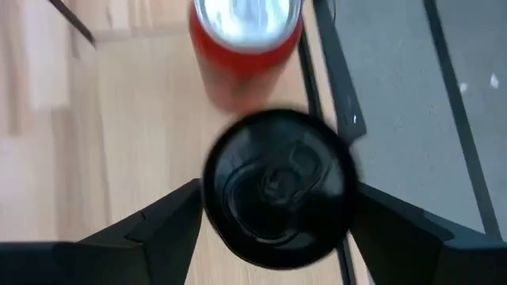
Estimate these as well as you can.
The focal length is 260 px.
1. how far is the red can in front of gripper along the direction its pointing
[centimeters] Roughly is fine. Leave out the unit.
4
2. Should the gripper go up or down in the onboard camera view so it's aimed squarely at the red can?
up
3. Does the red can appear on the left or right relative to the tool tip?
left
